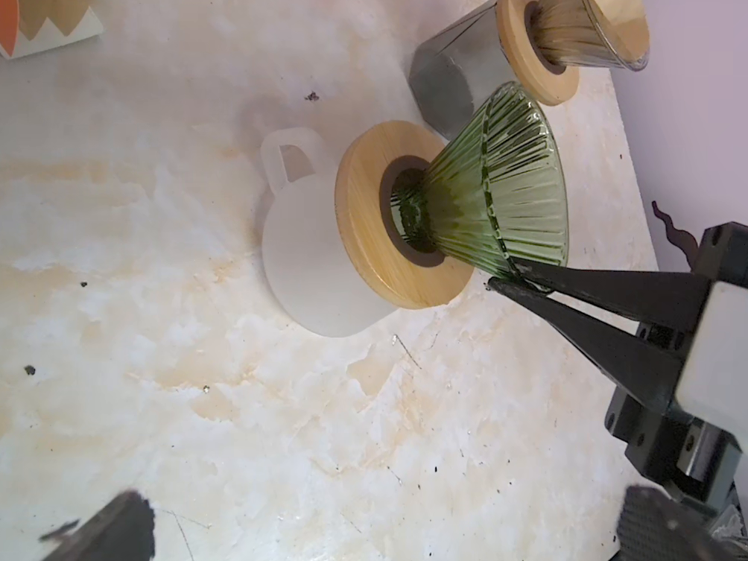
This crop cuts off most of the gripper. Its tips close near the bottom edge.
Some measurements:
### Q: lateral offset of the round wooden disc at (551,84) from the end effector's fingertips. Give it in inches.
Looks like 5.4 in right.

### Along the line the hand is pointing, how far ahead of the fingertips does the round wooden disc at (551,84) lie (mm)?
About 343 mm.

